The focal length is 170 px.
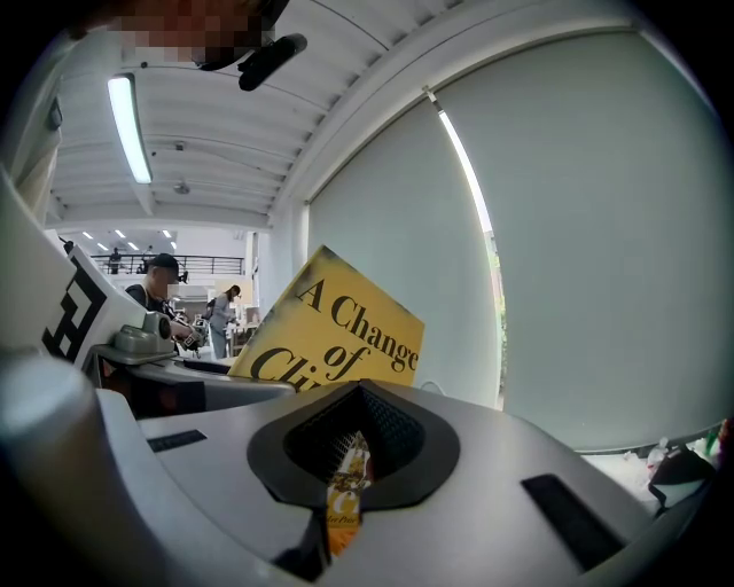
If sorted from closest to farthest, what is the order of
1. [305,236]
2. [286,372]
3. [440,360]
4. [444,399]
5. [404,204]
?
[444,399]
[286,372]
[440,360]
[404,204]
[305,236]

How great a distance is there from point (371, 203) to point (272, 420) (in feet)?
4.240

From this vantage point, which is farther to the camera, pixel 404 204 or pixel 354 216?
pixel 354 216

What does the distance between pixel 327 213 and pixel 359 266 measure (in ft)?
2.456

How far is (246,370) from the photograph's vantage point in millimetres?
102

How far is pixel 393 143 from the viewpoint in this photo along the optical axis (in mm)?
969

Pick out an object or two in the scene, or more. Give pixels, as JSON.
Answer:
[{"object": "thin printed strip", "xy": [343, 490]}]

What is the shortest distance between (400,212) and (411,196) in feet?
0.364

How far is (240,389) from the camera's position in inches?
3.30

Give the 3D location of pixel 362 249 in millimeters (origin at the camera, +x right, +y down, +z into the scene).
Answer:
(-20, -326, 1203)

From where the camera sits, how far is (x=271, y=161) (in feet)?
4.927

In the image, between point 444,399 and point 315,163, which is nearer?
point 444,399

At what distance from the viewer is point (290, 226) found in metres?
1.822

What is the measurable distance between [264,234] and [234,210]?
84.8cm

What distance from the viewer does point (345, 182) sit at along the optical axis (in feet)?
4.475

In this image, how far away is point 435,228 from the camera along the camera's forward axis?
82.0 cm

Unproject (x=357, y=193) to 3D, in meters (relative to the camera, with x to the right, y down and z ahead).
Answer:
(-0.067, -0.804, 1.248)

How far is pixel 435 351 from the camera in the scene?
2.796ft
